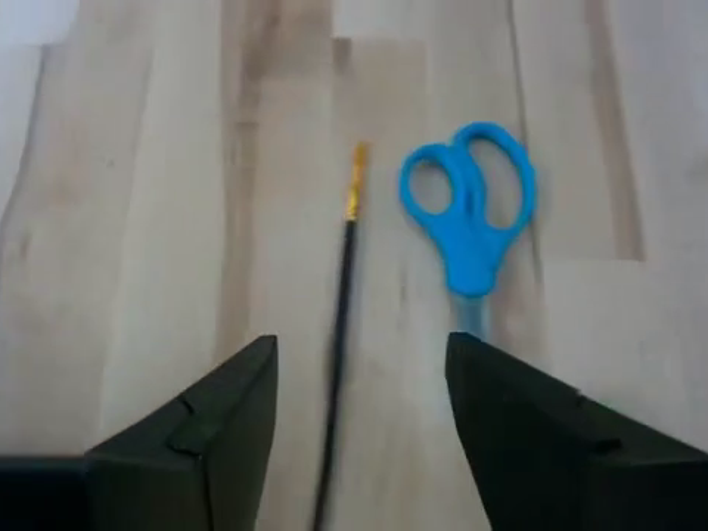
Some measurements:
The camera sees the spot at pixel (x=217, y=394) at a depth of 73mm.
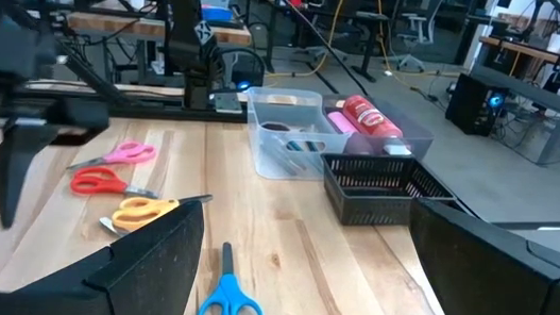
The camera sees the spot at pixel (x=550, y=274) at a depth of 63mm.
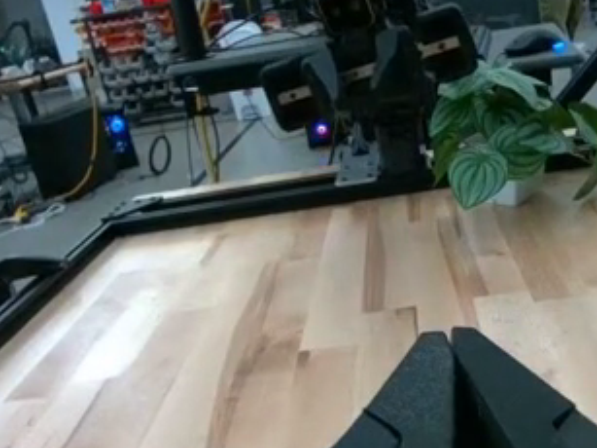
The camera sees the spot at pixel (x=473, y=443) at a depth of 79mm.
